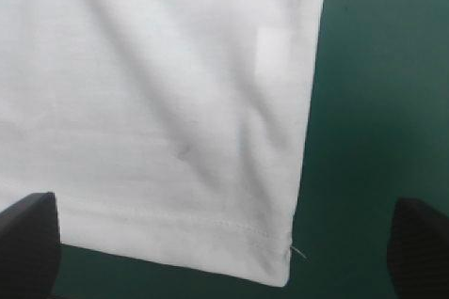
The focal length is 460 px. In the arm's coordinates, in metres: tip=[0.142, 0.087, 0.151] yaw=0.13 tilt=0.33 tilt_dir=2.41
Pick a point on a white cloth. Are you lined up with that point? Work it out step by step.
White cloth: pixel (118, 52)
Going straight down, the gripper lands at: (261, 164)
Gap right in the image ≈ -0.063 m
Gap up in the image ≈ 0.046 m
Image right, in the arm's axes = (cos(yaw), sin(yaw)) = (cos(0.13), sin(0.13)) = (0.992, 0.130)
Image up, in the arm's axes = (-sin(yaw), cos(yaw)) = (-0.130, 0.992)
Move = gap right × image right + gap up × image up = -0.063 × (0.992, 0.130) + 0.046 × (-0.130, 0.992) = (-0.068, 0.037) m
New position = tip + move = (0.142, 0.087) + (-0.068, 0.037) = (0.074, 0.124) m
Length of the move = √((-0.068)² + 0.037²) = 0.077 m
Lined up (within 0.02 m)? 0.077 ≥ 0.02, so no
